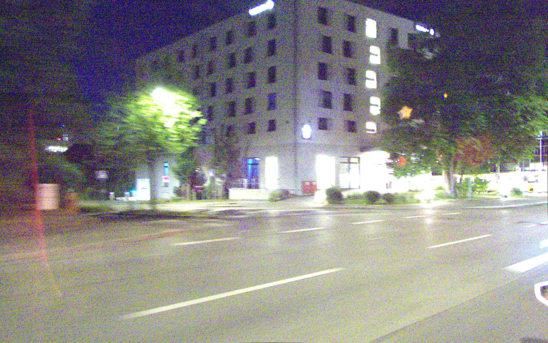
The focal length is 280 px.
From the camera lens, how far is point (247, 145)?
32360 mm

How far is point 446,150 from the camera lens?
17.3 m

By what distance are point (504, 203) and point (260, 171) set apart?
832 inches

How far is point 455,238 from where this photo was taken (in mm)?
6986

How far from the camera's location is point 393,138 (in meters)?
19.0

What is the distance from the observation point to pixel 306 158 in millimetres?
28800

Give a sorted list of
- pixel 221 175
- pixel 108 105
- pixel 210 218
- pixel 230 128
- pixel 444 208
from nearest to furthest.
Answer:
pixel 210 218, pixel 444 208, pixel 108 105, pixel 230 128, pixel 221 175

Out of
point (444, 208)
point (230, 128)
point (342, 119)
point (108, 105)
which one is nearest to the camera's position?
point (444, 208)

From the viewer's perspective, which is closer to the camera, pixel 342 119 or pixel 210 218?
pixel 210 218

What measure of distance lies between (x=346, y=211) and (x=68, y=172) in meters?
19.5

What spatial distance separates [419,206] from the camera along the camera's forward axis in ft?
53.0

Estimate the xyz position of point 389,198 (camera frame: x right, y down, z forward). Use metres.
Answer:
(7.79, 1.64, 19.24)

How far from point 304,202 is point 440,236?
46.9 ft

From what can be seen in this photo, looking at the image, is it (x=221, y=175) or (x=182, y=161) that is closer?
(x=182, y=161)

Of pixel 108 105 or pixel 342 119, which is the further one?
pixel 342 119

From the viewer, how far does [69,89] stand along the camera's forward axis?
10419 millimetres

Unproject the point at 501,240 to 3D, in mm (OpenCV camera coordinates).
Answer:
(5481, 1566, 6823)

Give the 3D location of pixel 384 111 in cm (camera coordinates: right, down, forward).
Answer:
(702, -386, 1827)

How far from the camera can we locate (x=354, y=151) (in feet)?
103

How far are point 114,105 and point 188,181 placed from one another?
22.1 metres

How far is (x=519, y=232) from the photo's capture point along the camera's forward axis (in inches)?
309

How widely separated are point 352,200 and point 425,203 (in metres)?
4.98

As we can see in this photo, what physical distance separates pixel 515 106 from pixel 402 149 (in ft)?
21.2
